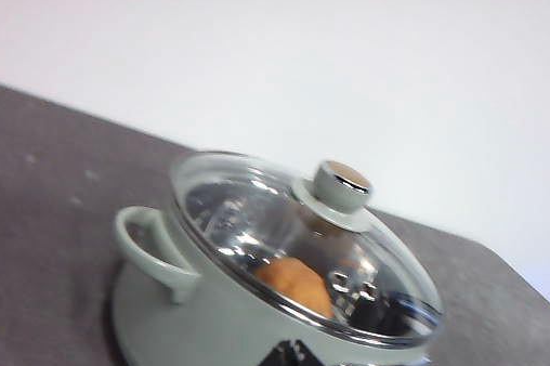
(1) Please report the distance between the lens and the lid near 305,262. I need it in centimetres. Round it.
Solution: Around 41 cm.
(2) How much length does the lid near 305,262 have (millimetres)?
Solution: Roughly 235 mm at its longest.
